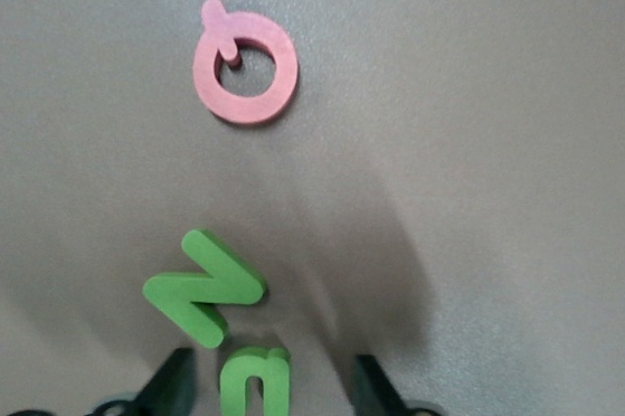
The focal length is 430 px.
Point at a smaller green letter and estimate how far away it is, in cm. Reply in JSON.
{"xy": [266, 364], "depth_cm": 14.4}
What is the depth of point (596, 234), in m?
0.143
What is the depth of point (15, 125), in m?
0.144
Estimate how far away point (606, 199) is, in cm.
14.2
